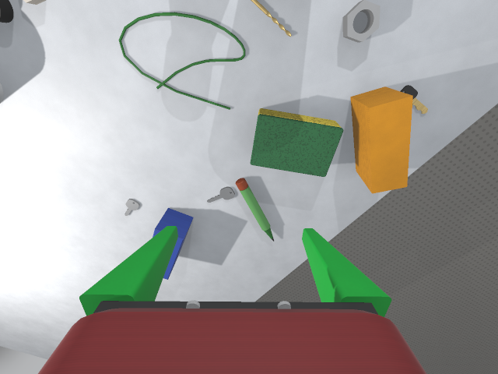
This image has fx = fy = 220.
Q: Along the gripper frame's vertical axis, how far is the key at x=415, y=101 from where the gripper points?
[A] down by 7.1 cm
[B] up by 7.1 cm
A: B
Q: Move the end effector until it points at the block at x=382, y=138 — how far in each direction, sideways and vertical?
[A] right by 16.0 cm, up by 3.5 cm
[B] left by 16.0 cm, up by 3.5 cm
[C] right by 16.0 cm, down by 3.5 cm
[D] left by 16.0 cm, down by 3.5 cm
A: A
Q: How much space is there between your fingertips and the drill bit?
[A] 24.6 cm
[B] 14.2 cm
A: A
